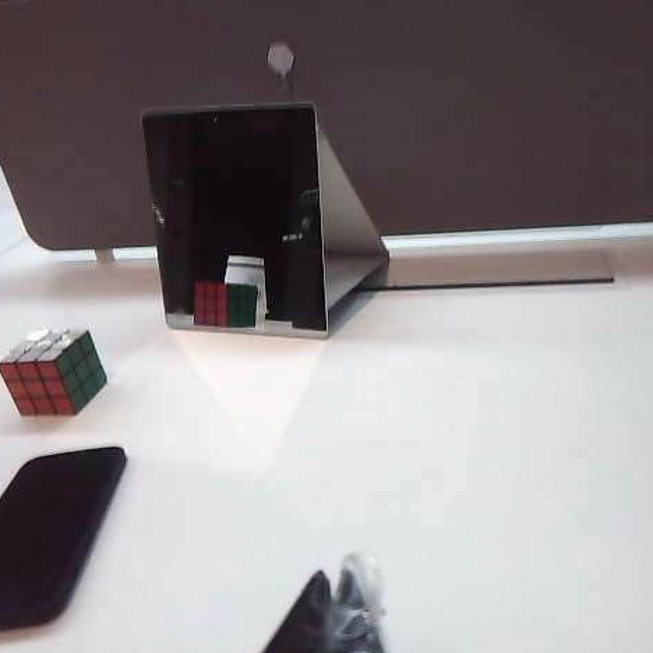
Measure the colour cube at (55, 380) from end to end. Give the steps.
Actual size ≈ 8.3 cm
Edges: (36, 333), (68, 413)
Apparent size = √((68 − 36)² + (413 − 333)²) = 86 px
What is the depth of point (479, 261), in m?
0.79
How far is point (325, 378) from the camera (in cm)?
58.3
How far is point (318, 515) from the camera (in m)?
0.43
